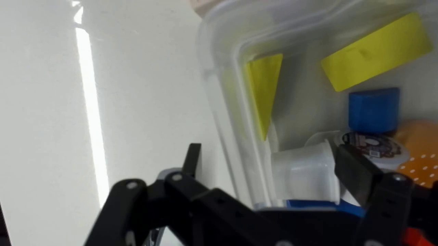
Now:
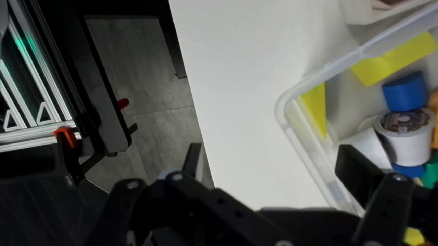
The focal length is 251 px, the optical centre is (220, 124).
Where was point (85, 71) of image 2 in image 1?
out of view
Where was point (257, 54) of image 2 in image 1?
out of view
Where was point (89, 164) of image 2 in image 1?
out of view
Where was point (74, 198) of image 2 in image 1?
out of view
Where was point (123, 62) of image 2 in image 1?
hidden
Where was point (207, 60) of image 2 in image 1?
out of view
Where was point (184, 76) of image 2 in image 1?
hidden
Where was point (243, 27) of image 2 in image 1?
out of view
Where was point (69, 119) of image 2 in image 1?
out of view
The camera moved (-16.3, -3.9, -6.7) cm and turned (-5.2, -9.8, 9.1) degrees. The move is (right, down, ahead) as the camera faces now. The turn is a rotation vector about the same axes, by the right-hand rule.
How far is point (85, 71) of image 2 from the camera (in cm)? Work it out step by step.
Same point in image 1: out of view, so can't triangulate
Depth ≈ 43.2 cm
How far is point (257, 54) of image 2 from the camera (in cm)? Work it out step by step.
Same point in image 1: out of view, so can't triangulate
Depth ≈ 27.3 cm
